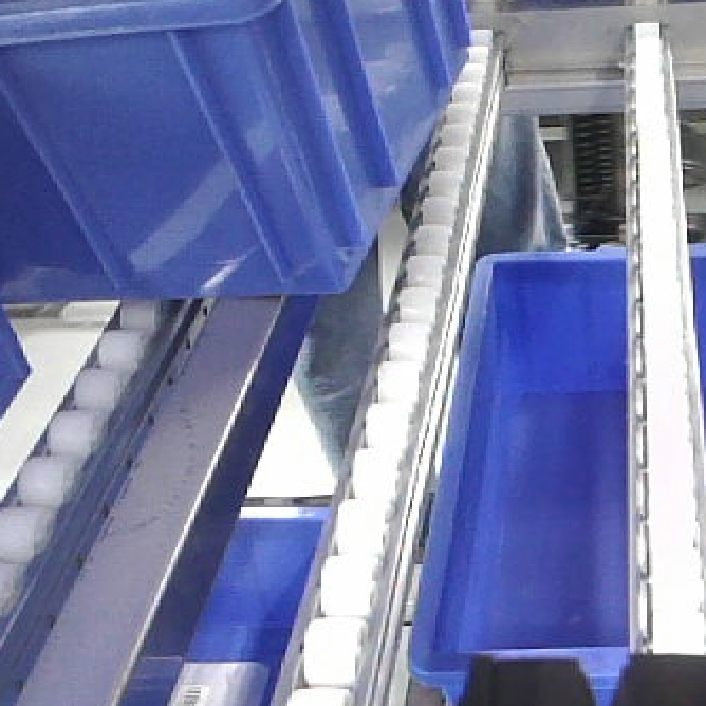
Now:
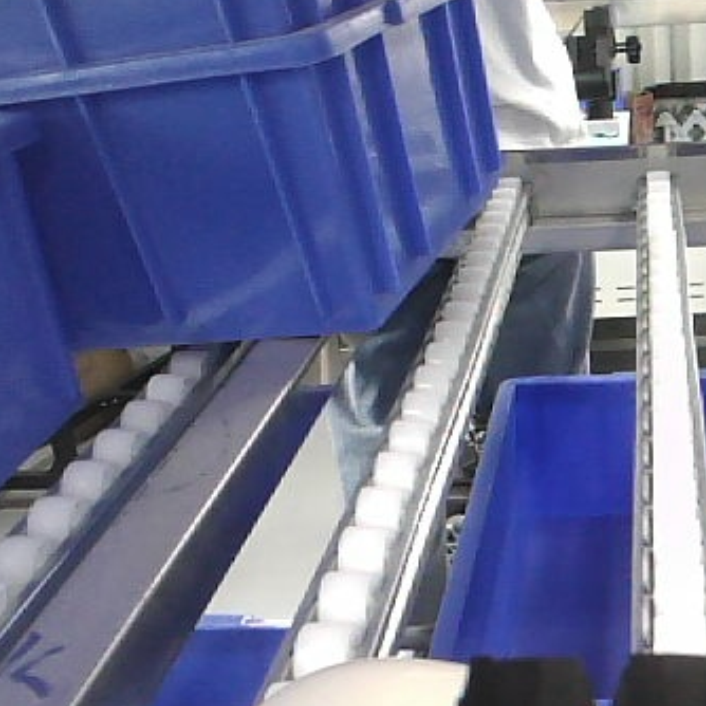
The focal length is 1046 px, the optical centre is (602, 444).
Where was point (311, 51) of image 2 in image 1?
[249, 2]
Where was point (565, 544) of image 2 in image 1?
[549, 424]
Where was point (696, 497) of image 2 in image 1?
[694, 519]
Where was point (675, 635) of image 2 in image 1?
out of view
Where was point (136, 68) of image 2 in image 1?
[44, 19]
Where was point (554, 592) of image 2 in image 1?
[540, 481]
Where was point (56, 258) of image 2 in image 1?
out of view
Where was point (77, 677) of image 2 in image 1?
out of view
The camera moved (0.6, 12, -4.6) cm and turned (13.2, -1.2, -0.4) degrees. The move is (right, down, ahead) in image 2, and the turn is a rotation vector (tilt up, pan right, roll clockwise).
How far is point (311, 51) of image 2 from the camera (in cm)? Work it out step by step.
Match in image 1: (249, 2)
Lens distortion: small
Corrected for the turn = (249, 2) rotated by (-13.2, 1.2, 0.4) degrees = (298, 265)
Shift in y = 265 - 51 = 214 px
Pixels from centre = 265 - 444 = -179 px
Depth = (focal length * move down - pixels from centre * move ahead) / shift = (1046 * 12 - (-179) * (-4.6)) / 214 = (12552 - 823.4) / 214 = 11728.6 / 214 = 54.8 cm
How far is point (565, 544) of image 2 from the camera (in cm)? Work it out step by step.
Match in image 1: (549, 424)
Lens distortion: small
Corrected for the turn = (549, 424) rotated by (-13.2, 1.2, 0.4) degrees = (569, 668)
Shift in y = 668 - 544 = 124 px
Pixels from centre = 668 - 444 = 224 px
Depth = (focal length * move down - pixels from centre * move ahead) / shift = (1046 * 12 - 224 * (-4.6)) / 124 = (12552 - (-1030.4)) / 124 = 13582.4 / 124 = 109.5 cm
